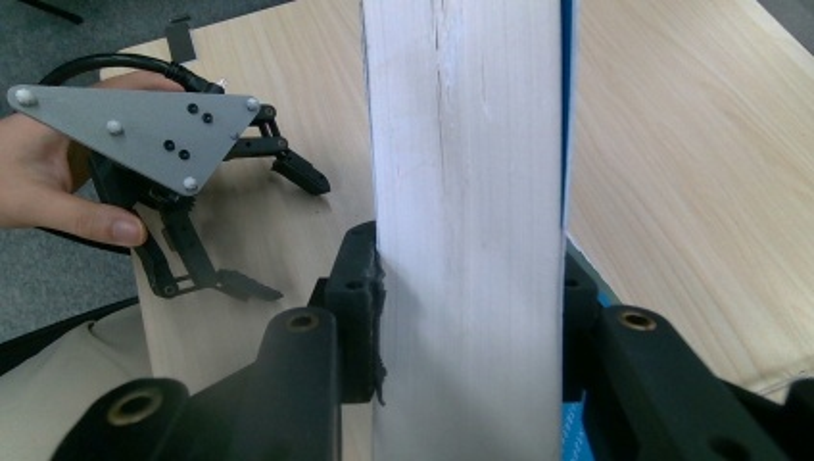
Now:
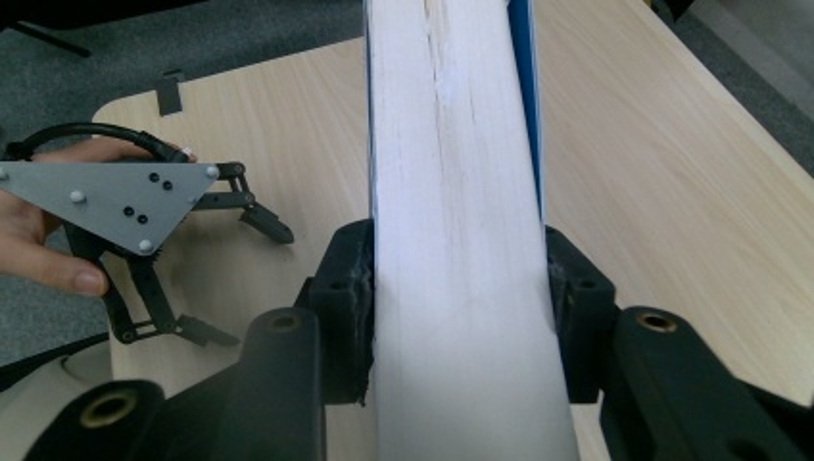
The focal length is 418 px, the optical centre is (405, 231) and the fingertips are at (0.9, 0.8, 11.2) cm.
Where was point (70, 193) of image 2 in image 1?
[106, 122]
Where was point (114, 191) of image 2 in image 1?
[152, 122]
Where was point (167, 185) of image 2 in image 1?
[207, 117]
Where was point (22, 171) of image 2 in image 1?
[52, 97]
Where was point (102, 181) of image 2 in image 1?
[139, 111]
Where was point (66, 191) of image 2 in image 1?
[101, 120]
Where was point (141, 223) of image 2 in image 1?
[183, 159]
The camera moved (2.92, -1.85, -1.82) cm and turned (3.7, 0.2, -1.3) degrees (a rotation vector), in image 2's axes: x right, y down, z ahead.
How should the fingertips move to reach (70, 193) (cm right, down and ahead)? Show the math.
Match in image 1: (106, 122)
Lens distortion: small
Without the rotation = (106, 122) rotated by (-3.7, -0.2, 1.3) degrees = (111, 144)
Disparity in y = 144 - 193 = -49 px
Pixels from centre = 144 - 231 = -87 px
Depth = (focal length * move down - pixels from centre * move ahead) / disparity = (418 * (-1.85) - (-87) * (-1.82)) / (-49) = (-773.3 - 158.34) / (-49) = -931.64 / (-49) = 19.0 cm
Right of the camera ≈ -15.4 cm
Down from the camera ≈ -1.8 cm
From the fingertips = (right, down, depth) - fingertips = (-15.4, -1.8, 19.0) - (0.9, 0.8, 11.2) = (-16.3, -2.6, 7.8) cm
Between the fingers? no
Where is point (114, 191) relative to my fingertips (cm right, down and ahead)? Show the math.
Match in image 1: (152, 122)
Lens distortion: small
Without the rotation = (152, 122) rotated by (-3.7, -0.2, 1.3) degrees = (156, 145)
Disparity in y = 145 - 191 = -46 px
Pixels from centre = 145 - 231 = -86 px
Depth = (focal length * move down - pixels from centre * move ahead) / disparity = (418 * (-1.85) - (-86) * (-1.82)) / (-46) = (-773.3 - 156.52) / (-46) = -929.82 / (-46) = 20.2 cm
Right of the camera ≈ -14.2 cm
Down from the camera ≈ -2.0 cm
From the fingertips = (right, down, depth) - fingertips = (-14.2, -2.0, 20.2) - (0.9, 0.8, 11.2) = (-15.1, -2.8, 9.0) cm
Between the fingers? no
